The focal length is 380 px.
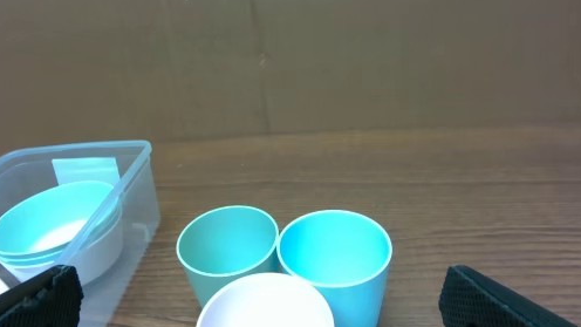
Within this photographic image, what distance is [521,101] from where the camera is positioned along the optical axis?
1.886 feet

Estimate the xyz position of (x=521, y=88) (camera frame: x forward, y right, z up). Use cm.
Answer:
(56.6, 32.7, 10.7)

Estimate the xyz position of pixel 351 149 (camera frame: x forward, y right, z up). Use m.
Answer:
(0.571, 0.089, 0.021)

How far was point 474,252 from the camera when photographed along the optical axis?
367 millimetres

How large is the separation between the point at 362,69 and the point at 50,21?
0.498m

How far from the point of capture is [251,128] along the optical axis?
634 mm

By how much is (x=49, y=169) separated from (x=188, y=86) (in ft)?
0.832

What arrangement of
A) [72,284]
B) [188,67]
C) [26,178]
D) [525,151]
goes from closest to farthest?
[72,284] → [26,178] → [525,151] → [188,67]

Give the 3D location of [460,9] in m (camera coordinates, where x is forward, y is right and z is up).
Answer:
(0.522, 0.227, 0.206)

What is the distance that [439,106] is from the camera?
588 mm

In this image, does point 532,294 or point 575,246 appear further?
point 575,246

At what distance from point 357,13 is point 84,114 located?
19.22 inches

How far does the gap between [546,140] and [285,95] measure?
36.7 cm

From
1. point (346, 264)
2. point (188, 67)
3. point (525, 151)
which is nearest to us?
point (346, 264)

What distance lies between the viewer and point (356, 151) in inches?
22.12

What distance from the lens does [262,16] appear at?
1.786ft

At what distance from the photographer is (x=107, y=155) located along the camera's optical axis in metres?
0.413

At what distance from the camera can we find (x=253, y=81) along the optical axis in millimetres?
593

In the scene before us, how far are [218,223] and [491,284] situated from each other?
0.247 m

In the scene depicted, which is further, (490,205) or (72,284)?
(490,205)

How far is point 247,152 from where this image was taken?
58.9 cm

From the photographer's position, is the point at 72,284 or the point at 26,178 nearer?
the point at 72,284

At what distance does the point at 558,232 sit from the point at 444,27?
297 mm
